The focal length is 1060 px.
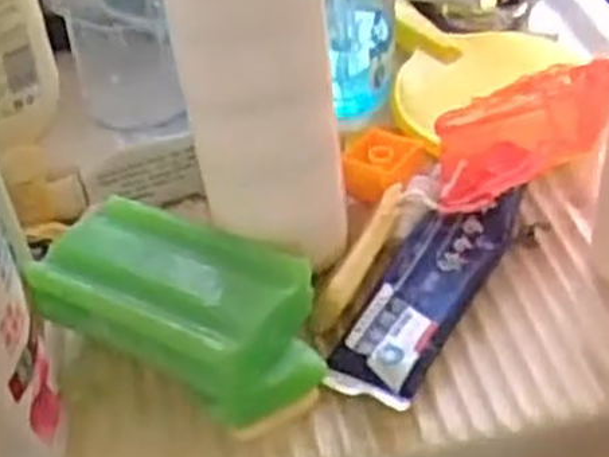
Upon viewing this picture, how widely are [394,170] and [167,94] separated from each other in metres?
0.146

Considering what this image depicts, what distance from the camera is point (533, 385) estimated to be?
459mm

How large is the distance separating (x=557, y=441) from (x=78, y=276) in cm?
21.4

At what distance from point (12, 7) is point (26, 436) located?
0.241m

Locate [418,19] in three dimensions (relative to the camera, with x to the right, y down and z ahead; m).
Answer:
(0.073, -0.135, 0.677)

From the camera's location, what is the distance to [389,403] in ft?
1.475

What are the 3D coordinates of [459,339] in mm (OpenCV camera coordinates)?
(66, 47, 473)

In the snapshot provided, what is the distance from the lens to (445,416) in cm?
44.9

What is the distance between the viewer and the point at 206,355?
436 millimetres

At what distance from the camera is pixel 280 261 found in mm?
468

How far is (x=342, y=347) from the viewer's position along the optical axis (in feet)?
1.543

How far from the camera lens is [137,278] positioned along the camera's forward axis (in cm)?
46.7

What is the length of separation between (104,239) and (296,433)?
0.410 feet

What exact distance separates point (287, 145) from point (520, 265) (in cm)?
13.2

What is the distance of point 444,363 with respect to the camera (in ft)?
1.527

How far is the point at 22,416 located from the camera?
1.357ft

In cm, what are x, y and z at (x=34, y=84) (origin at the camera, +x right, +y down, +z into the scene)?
(-15.2, -8.1, 57.8)

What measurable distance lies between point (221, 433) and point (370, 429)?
61 mm
